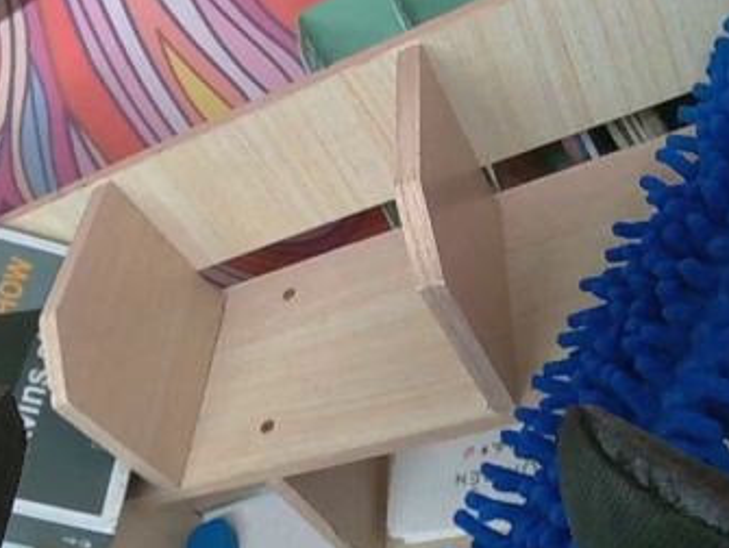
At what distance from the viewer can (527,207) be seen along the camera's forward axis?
1.528ft

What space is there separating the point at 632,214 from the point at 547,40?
93 mm

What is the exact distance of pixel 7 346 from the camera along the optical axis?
452 mm

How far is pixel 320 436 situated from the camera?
0.427 m

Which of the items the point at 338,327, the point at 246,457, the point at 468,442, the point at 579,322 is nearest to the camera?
the point at 579,322

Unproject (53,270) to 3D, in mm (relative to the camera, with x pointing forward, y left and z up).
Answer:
(492, 182, 2)

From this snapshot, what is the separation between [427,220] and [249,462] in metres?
0.177

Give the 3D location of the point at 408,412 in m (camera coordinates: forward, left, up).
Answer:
(0.410, -0.020, -0.066)

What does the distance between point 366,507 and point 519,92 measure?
0.252 m

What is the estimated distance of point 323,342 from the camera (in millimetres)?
471

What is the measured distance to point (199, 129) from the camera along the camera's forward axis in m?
0.455

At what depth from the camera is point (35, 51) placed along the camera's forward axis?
2.378 feet

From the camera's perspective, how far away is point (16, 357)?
450 mm

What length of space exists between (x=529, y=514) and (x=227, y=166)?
0.251m

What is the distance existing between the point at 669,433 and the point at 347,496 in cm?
24.5

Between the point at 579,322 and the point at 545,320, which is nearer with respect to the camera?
the point at 579,322

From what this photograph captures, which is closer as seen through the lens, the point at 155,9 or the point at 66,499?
the point at 66,499

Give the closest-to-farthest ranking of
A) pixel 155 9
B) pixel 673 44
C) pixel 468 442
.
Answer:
pixel 673 44
pixel 468 442
pixel 155 9

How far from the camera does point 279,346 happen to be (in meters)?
0.487

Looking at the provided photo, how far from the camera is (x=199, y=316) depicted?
1.675 feet

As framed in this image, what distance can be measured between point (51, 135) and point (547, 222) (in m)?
0.512

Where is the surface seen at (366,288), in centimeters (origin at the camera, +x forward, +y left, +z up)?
(48.4, -0.1, -0.8)

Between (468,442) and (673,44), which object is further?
(468,442)
